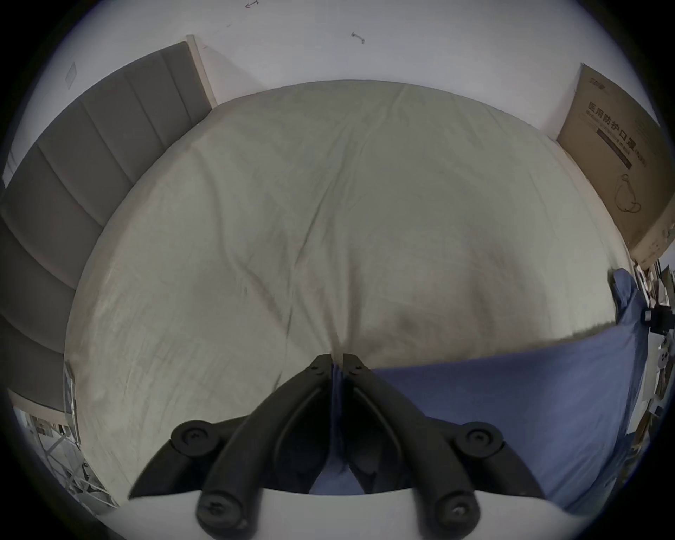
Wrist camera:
The real-world distance between the spot at (x=488, y=258) and the spot at (x=282, y=320) is approximately 177 mm.
In this image, the depth of the spot at (x=255, y=201) is roughly 189 mm.
The distance between the camera and the spot at (x=383, y=388) comes out to 72 mm.
The spot at (x=383, y=388) and the spot at (x=204, y=353) are 134 mm apart.
distance from the spot at (x=255, y=201) to the spot at (x=398, y=197) is roughly 144 mm
Relative to the camera, the spot at (x=282, y=320) sits at a depth of 133 mm.
Relative to the spot at (x=204, y=353), the spot at (x=398, y=197) is further back by 54 mm.
